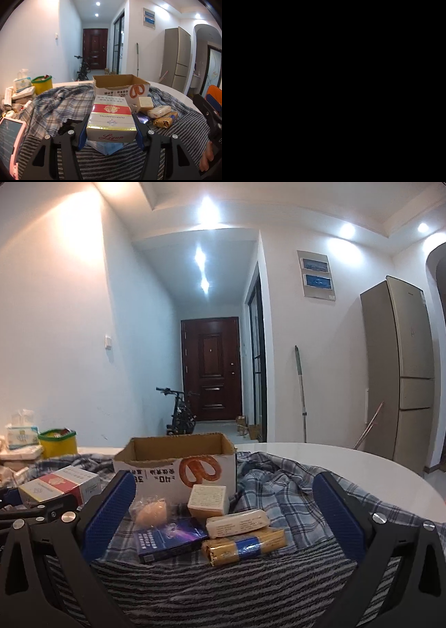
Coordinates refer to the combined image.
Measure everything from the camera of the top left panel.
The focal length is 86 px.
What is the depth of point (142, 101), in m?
0.282
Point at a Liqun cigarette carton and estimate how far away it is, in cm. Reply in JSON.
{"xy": [111, 117], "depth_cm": 10.1}
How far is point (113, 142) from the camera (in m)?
0.091
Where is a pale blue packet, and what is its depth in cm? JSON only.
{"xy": [109, 149], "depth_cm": 13.4}
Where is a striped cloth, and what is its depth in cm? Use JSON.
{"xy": [111, 163], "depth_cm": 11.4}
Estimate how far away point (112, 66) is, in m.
3.323
